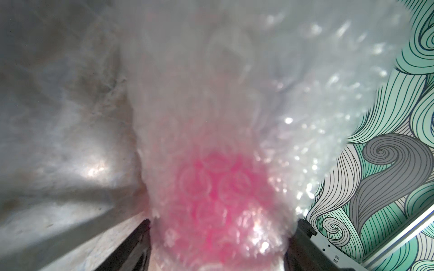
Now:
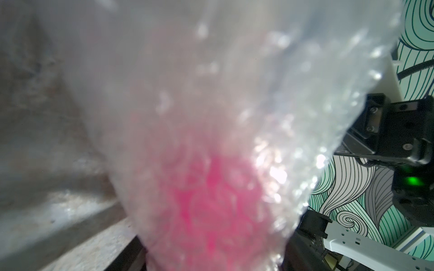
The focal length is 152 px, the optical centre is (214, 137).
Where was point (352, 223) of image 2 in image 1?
[337, 229]
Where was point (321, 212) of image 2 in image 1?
[308, 217]
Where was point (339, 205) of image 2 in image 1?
[325, 212]
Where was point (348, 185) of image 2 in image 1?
[335, 192]
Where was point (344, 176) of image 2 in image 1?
[332, 184]
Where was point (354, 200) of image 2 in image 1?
[340, 207]
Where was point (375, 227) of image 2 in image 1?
[357, 234]
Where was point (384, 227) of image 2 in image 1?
[364, 234]
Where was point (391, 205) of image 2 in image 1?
[373, 214]
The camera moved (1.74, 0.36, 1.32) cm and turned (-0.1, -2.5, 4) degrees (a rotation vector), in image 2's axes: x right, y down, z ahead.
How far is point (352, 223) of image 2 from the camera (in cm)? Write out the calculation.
Same point in image 1: (337, 229)
Lens distortion: small, but non-square pixels can throw off triangulation
Depth by eye: about 64.3 cm
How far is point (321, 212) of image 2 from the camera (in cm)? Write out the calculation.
Same point in image 1: (308, 217)
Lens distortion: small, but non-square pixels can throw off triangulation
Depth by eye: about 72.3 cm
